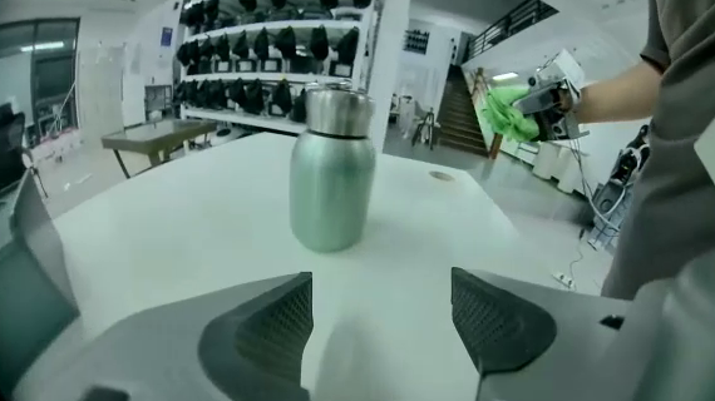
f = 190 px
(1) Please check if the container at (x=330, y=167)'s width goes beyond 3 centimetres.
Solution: Yes.
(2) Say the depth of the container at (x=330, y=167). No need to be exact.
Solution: About 5 inches.
